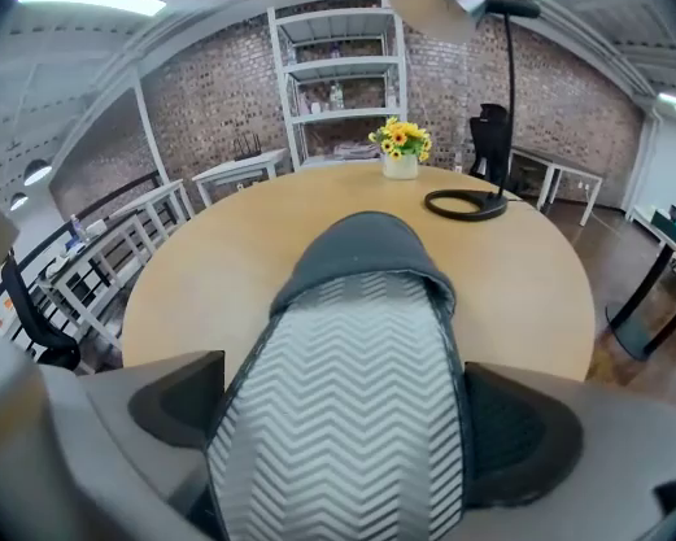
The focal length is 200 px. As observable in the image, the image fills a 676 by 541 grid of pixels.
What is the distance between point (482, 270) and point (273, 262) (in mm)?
324

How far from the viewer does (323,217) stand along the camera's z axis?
16.72 inches

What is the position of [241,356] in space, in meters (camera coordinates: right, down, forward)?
(-0.105, 0.094, 0.192)

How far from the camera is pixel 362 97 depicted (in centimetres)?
173.0

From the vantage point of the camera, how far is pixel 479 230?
324mm

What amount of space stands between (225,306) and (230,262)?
0.11 meters

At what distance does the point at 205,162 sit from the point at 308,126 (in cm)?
154.7

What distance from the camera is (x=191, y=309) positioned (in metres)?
0.25

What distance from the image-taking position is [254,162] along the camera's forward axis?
147.4 centimetres

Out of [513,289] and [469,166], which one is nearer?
[513,289]

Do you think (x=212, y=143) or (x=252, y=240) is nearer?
(x=252, y=240)

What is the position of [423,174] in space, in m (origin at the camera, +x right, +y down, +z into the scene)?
(0.306, -0.344, 0.624)

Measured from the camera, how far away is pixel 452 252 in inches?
11.17

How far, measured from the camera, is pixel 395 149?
50.0 cm

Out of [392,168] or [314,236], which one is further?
[392,168]

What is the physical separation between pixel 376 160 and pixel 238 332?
6.023ft

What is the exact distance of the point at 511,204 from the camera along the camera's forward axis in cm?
39.9

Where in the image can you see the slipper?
(345, 380)
